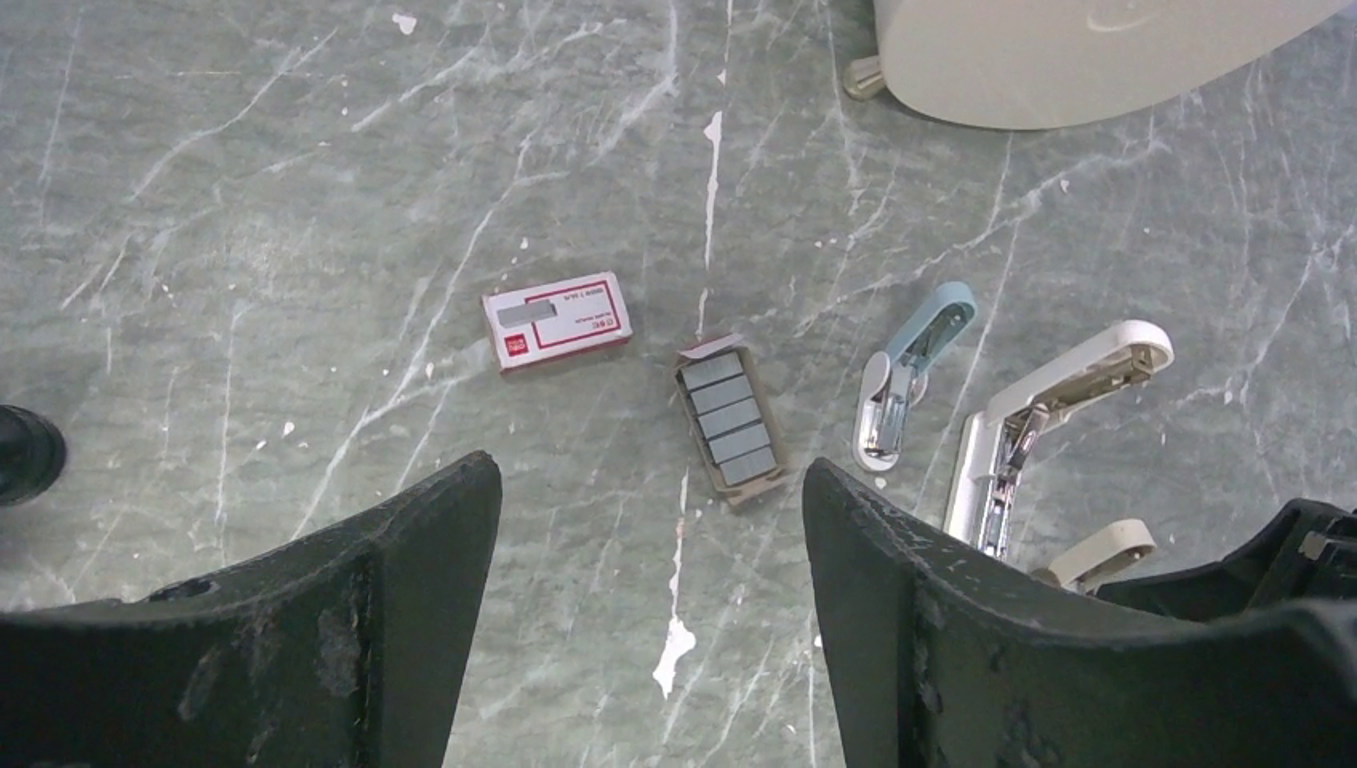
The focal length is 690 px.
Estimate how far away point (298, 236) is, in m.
0.333
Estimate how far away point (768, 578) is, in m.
0.370
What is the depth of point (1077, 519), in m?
0.436
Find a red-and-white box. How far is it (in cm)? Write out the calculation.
Location: (562, 319)
Opposite edges: (491, 334), (622, 303)
Size in pixels = √((622 − 491)² + (334 − 303)²) = 135 px
True size ≈ 6.7 cm
Distance = focal length × true size / size in pixels = 690 × 6.7 / 135 = 34.2 cm
